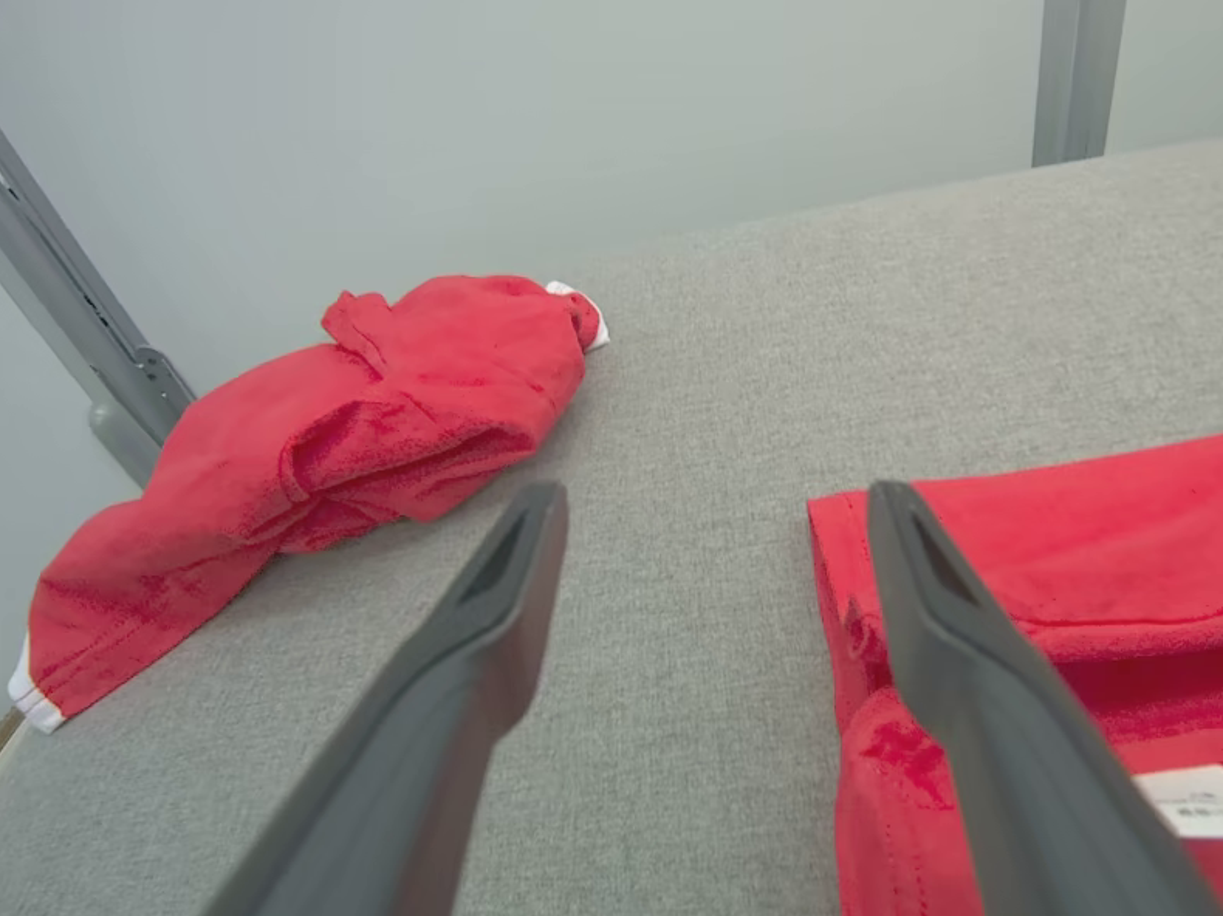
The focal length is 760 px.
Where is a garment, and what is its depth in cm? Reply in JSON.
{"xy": [350, 440], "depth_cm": 25.2}
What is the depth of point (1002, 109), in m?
0.71
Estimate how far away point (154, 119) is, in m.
0.69
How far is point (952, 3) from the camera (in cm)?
65.6
